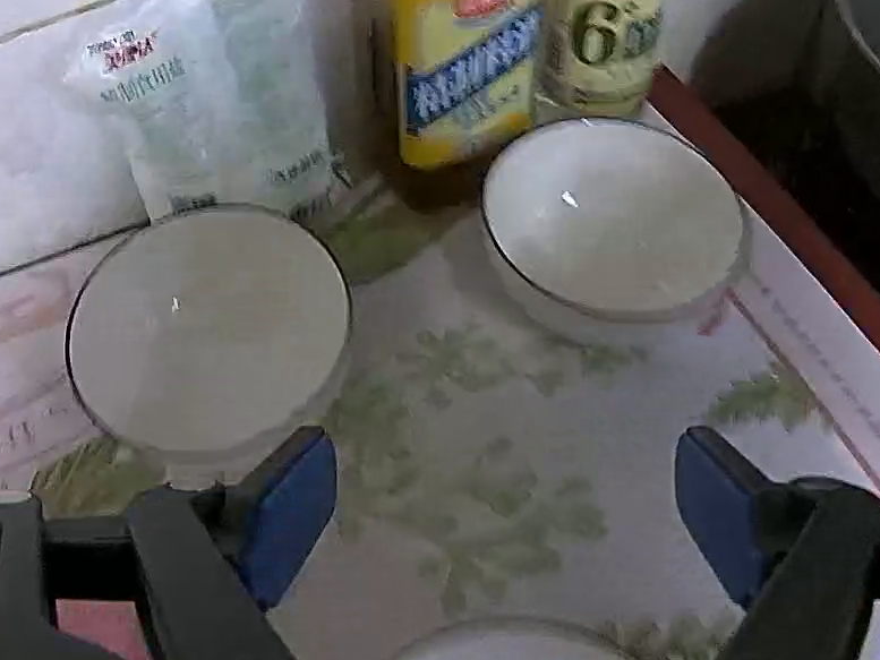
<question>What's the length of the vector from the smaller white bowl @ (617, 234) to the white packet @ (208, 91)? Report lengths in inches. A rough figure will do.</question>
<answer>Looks like 8 inches.</answer>
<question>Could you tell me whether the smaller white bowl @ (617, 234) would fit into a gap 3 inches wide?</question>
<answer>no</answer>
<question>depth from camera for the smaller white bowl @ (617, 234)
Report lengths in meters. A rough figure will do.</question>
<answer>The smaller white bowl @ (617, 234) sits about 0.40 meters away.</answer>
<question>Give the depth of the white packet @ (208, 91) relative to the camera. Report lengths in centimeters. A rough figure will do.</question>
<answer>Around 35 centimeters.</answer>
